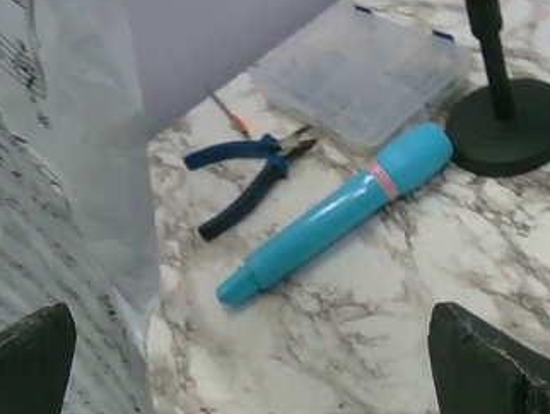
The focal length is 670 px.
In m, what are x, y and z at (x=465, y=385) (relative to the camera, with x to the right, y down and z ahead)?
(0.034, 0.032, 0.118)

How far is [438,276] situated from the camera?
517 millimetres

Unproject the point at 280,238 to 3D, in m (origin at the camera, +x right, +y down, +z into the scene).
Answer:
(0.005, 0.027, 0.564)

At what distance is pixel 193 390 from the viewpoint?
533 mm

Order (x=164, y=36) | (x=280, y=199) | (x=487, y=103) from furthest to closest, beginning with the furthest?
(x=164, y=36) > (x=280, y=199) > (x=487, y=103)

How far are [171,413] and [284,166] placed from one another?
0.840ft

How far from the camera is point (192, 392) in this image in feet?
1.75

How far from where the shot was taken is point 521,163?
54.6cm

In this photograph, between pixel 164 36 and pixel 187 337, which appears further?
pixel 164 36

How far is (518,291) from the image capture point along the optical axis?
0.48m

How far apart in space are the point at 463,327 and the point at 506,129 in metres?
0.48

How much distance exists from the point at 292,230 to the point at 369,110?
0.466 feet

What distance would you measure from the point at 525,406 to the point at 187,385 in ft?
1.57

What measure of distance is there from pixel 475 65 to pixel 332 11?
7.02 inches

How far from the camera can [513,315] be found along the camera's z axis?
47.1 centimetres

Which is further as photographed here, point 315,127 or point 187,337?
point 315,127

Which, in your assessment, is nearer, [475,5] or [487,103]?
[475,5]

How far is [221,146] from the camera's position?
0.71m

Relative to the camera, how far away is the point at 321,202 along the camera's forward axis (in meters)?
0.57

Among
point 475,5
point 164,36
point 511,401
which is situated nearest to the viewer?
point 511,401

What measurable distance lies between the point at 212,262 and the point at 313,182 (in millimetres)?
122

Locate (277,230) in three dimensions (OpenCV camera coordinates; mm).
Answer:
(2, 22, 618)

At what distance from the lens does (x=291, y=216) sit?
0.62 meters
